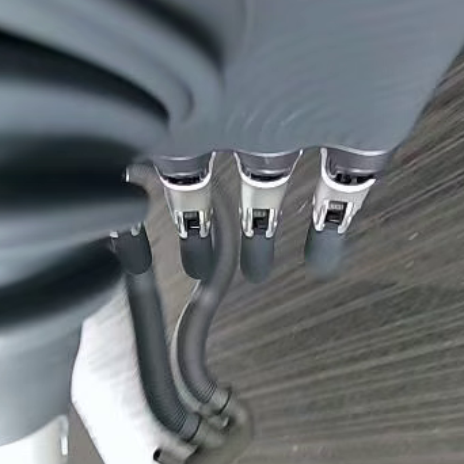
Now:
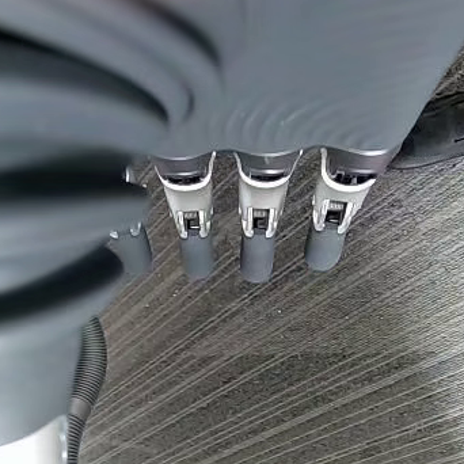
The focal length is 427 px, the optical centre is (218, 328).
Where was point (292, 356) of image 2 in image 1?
[415, 287]
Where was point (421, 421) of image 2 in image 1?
out of view
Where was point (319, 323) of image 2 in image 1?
[456, 254]
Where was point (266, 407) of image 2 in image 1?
[373, 337]
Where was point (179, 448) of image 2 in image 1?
[274, 364]
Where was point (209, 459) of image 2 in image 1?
[304, 379]
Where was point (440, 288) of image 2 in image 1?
out of view
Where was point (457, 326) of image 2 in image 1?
out of view
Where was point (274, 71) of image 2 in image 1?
on the gripper
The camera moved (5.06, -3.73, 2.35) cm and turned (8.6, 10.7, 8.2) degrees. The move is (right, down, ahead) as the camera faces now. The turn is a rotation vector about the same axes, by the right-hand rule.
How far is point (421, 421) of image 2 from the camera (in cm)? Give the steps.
Same point in image 1: out of view, so can't triangulate
Depth by eye ≈ 63.2 cm
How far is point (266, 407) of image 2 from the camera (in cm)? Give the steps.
Same point in image 1: (373, 337)
Lens distortion: small
Without the rotation = (373, 337) rotated by (-8.6, -10.7, -8.2) degrees = (293, 384)
Disparity in x = 293 − 266 = 27 px
Pixels from centre = 293 − 218 = 75 px
Depth = (focal length × move right − pixels from centre × move ahead) ÷ disparity = (427 × 5.06 − 75 × 2.35) ÷ 27 = (2160.62 − 176.25) ÷ 27 = 1984.37 ÷ 27 = 73.5 cm
